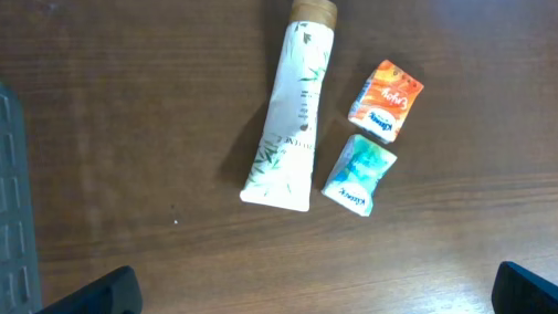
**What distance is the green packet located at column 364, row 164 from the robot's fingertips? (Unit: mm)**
275 mm

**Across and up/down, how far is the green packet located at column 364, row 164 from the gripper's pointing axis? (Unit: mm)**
46 mm to the right, then 94 mm down

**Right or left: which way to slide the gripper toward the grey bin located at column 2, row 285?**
Left

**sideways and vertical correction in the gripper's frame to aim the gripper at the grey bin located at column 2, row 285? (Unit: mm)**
233 mm to the left, then 128 mm down

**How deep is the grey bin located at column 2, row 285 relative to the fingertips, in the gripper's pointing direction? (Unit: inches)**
4.8 in

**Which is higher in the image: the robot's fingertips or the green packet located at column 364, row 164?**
The green packet located at column 364, row 164

